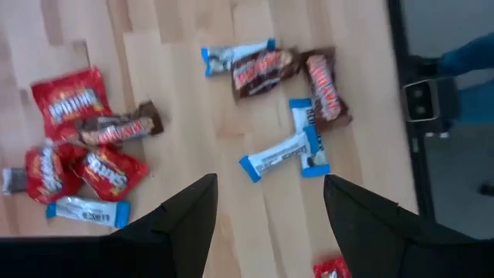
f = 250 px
If the brown candy bar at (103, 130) slid sideways at a constant speed, which way, left or right, would get it out of the photo sooner? Answer: left
Of two statements, 'the brown candy bar is left of the centre' and 'the brown candy bar is right of the centre', which is false, the first or the second? Answer: the second
